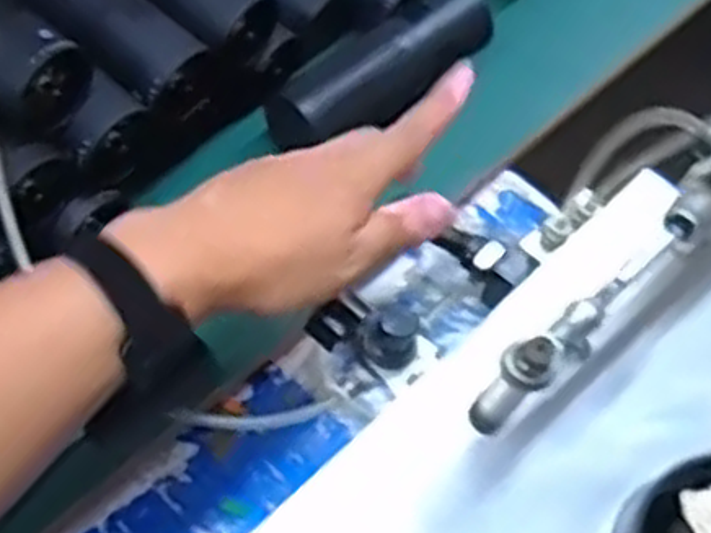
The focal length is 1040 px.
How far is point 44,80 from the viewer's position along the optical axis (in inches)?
21.96

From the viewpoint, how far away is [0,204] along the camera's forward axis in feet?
1.81

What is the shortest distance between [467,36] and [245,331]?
267 millimetres

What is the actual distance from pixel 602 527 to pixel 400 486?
0.09 metres

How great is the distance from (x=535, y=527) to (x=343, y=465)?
0.09m

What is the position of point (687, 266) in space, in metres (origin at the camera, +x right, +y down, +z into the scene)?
(0.158, 0.002, 0.541)

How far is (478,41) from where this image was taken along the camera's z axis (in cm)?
76.0

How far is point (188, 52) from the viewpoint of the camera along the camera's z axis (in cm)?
62.3

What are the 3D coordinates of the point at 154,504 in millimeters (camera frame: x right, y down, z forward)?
(-119, 140, 593)

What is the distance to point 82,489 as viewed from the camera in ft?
1.84

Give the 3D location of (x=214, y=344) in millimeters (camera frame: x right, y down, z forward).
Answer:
(-87, 48, 625)

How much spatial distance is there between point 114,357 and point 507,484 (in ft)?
0.59

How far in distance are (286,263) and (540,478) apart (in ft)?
0.48

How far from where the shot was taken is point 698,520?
0.40 metres

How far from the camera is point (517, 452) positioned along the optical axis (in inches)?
18.70

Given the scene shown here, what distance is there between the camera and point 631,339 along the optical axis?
1.687 ft

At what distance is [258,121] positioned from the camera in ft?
2.41
